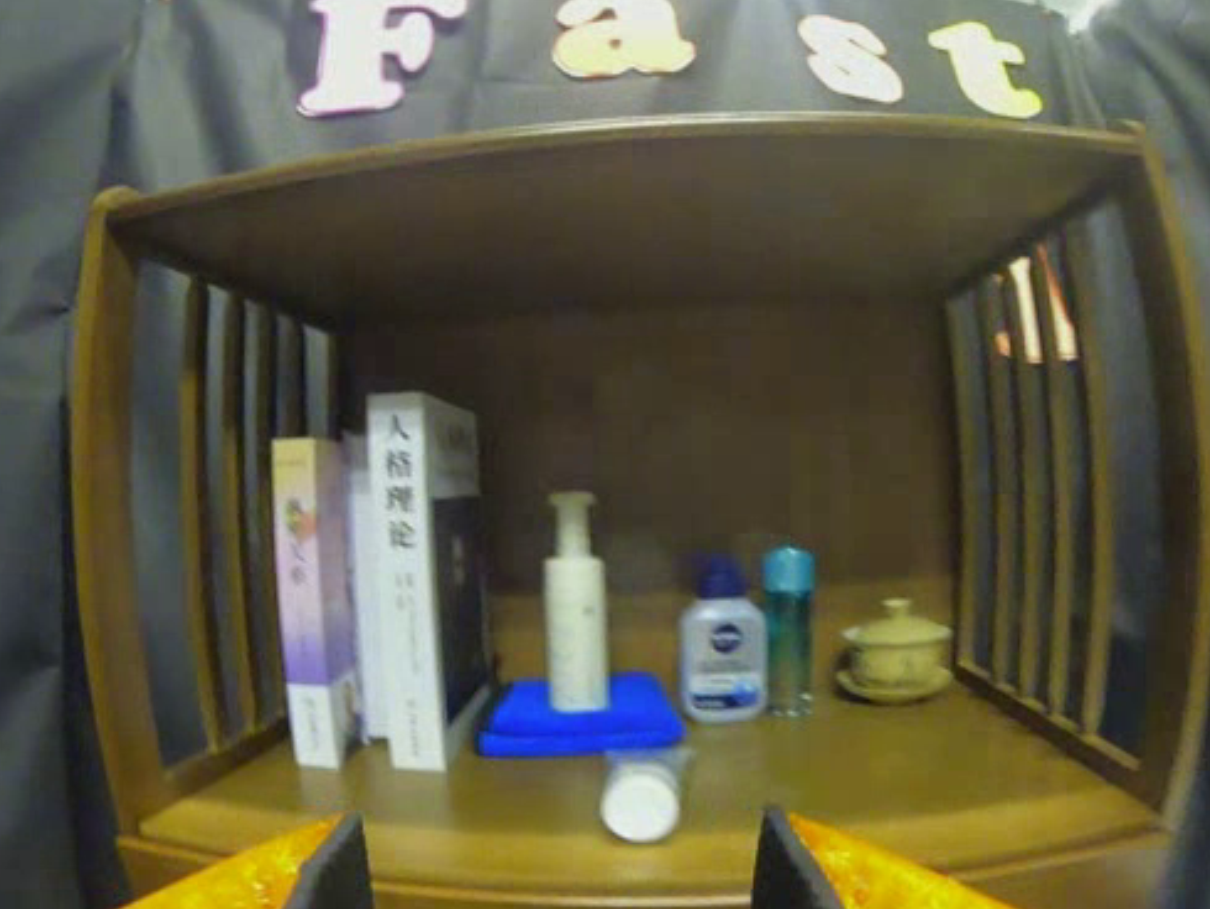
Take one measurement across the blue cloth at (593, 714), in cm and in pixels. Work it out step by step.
True span: about 12.7 cm
Edges: (488, 722), (673, 708)
Span in the image = sqrt((673 - 488)^2 + (722 - 708)^2) = 186 px
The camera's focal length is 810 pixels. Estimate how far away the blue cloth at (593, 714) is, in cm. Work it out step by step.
Distance = focal length * true span / span in the image = 810 * 12.7 / 186 = 55.3 cm
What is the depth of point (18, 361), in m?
0.821
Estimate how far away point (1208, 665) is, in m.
0.293
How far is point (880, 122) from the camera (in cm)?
32.9
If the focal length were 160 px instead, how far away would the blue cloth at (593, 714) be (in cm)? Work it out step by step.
Distance = focal length * true span / span in the image = 160 * 12.7 / 186 = 10.9 cm
